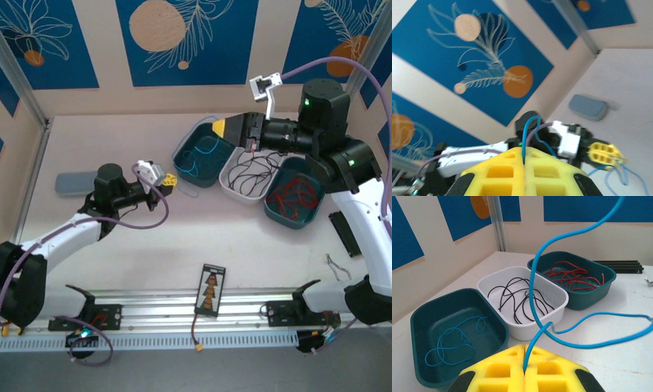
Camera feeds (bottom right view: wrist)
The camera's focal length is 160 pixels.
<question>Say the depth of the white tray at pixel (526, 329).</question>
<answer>31.4 cm</answer>
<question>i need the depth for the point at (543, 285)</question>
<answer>44.3 cm</answer>
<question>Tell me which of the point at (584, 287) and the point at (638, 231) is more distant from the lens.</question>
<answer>The point at (638, 231)</answer>
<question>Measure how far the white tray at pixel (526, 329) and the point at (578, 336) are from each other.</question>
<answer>12.2 cm</answer>
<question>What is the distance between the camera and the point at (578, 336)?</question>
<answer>34.8 cm</answer>
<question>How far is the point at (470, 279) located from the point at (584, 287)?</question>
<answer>40.4 cm</answer>
